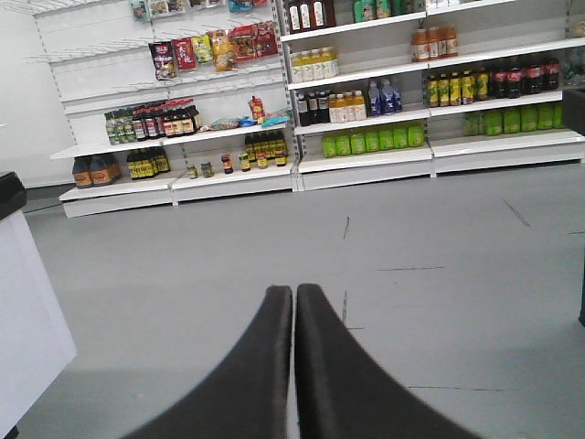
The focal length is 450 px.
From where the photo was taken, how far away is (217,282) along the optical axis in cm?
215.5

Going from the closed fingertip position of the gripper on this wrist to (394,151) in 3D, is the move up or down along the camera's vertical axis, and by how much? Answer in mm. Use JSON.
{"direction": "up", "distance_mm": 405}

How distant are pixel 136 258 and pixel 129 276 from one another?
0.212m

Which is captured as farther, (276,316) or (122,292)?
(122,292)

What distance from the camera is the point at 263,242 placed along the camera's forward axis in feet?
8.079

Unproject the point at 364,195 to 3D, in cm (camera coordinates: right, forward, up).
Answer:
(44.9, 282.1, 6.9)

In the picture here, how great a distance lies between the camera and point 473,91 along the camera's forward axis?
280.9 cm

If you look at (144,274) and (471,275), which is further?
(144,274)

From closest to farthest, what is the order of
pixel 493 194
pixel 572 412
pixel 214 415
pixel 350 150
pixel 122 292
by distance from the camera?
pixel 214 415
pixel 572 412
pixel 493 194
pixel 122 292
pixel 350 150

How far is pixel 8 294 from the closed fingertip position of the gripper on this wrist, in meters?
0.971

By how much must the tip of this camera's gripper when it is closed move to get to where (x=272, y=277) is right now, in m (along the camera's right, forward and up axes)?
(-0.091, 1.979, -0.302)

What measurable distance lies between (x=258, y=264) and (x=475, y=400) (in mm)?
1205

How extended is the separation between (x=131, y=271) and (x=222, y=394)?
2512 millimetres

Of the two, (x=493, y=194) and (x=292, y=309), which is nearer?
(x=292, y=309)

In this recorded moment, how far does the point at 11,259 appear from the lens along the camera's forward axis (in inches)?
35.59

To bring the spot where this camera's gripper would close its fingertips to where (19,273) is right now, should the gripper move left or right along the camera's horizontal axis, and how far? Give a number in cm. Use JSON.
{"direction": "left", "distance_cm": 55.6}

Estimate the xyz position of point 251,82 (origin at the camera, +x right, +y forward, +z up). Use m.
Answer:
(-0.293, 3.260, 0.892)

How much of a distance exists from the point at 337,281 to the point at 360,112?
4.575ft

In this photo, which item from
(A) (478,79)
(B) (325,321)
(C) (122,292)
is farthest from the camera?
(A) (478,79)

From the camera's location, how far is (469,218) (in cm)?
232.6

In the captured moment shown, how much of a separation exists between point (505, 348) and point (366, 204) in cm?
133.1

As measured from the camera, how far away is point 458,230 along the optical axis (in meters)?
2.223

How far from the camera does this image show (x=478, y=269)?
6.190 ft

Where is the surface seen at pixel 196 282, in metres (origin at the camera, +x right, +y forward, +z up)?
(-0.462, 2.189, -0.368)

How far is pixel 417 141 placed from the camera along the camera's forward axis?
307.0cm

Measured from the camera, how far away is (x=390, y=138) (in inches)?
121.81

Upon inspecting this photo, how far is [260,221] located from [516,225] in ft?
4.559
